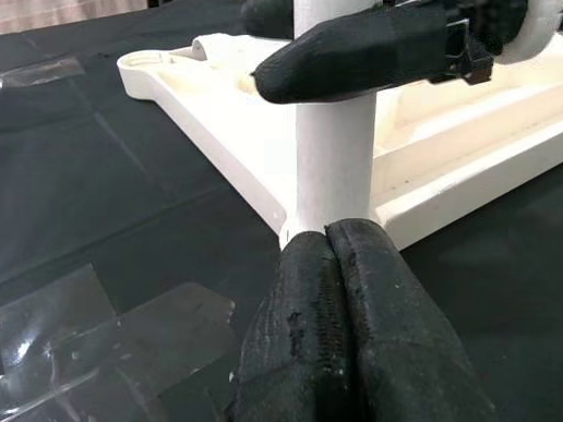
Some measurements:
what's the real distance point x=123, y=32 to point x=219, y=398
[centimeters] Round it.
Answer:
60 centimeters
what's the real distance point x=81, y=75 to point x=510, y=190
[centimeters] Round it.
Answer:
47 centimeters
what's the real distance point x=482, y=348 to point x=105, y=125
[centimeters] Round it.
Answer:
37 centimeters
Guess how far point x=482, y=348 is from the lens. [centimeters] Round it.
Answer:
23 centimeters
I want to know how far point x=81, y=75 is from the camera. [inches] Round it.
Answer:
21 inches
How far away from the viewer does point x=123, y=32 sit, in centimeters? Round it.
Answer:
66 centimeters
